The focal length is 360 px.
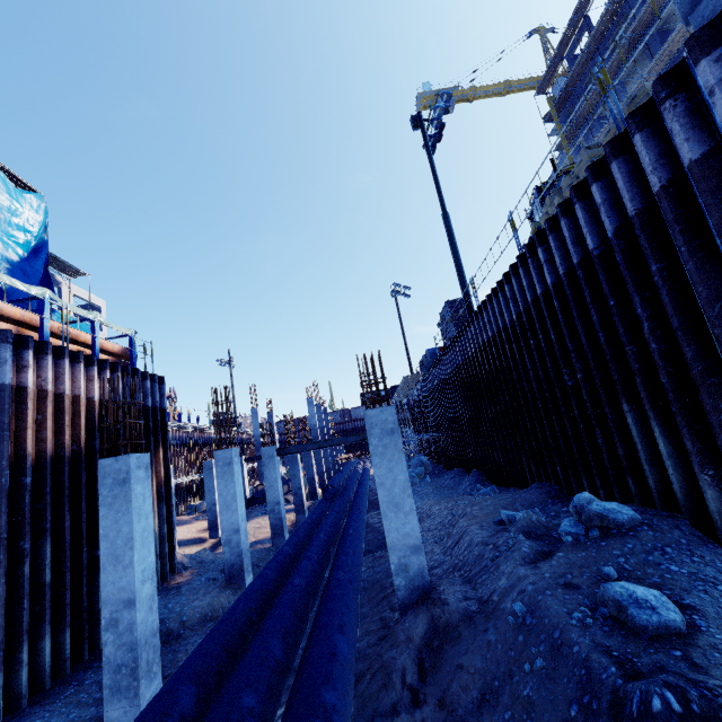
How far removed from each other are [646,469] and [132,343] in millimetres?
15297

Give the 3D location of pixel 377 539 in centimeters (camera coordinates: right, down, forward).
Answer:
(69, 757, 1527)

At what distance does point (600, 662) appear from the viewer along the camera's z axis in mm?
3436

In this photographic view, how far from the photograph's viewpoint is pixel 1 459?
725 cm

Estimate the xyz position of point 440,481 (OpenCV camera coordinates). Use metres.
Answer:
(4.24, 6.41, 19.27)

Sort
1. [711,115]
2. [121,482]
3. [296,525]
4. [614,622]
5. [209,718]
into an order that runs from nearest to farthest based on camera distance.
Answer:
[209,718], [614,622], [711,115], [121,482], [296,525]

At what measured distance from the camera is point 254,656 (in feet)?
14.4

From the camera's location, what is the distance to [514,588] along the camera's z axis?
16.3 ft

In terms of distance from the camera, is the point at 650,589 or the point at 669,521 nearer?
the point at 650,589

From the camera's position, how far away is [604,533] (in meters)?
5.46

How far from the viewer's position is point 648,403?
18.6 feet

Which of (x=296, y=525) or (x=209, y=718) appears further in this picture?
(x=296, y=525)

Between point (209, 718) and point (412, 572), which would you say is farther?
point (412, 572)

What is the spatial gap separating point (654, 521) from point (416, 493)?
13.4 meters

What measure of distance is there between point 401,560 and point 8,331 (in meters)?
9.46

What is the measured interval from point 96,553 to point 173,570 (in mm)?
3798

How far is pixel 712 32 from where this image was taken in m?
3.94

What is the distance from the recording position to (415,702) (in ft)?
15.0

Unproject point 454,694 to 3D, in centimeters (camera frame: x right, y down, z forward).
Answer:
(113, 404, 437)

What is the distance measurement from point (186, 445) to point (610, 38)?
5271 cm

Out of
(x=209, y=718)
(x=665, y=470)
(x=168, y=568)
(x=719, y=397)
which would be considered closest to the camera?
(x=209, y=718)

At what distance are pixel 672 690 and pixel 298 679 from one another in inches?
132

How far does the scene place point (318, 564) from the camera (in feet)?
25.9
